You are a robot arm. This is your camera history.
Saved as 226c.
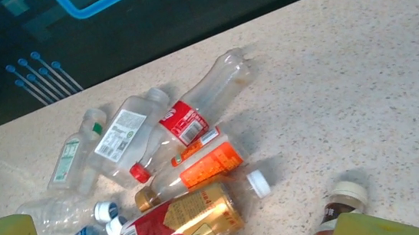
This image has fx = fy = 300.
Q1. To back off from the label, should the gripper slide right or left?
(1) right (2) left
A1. (1) right

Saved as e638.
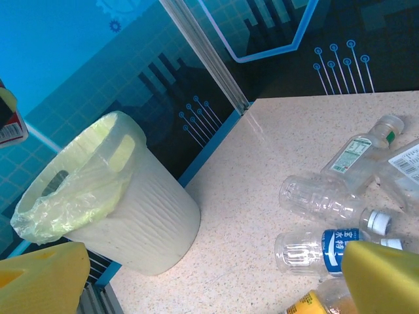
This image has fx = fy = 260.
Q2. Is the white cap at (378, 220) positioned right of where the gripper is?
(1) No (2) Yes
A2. (2) Yes

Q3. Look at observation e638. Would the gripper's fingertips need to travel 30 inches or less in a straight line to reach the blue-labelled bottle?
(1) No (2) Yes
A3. (2) Yes

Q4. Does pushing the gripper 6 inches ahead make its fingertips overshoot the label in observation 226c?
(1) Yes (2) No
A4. (2) No

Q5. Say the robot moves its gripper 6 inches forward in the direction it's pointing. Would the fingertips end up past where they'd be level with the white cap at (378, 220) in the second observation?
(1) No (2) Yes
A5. (1) No

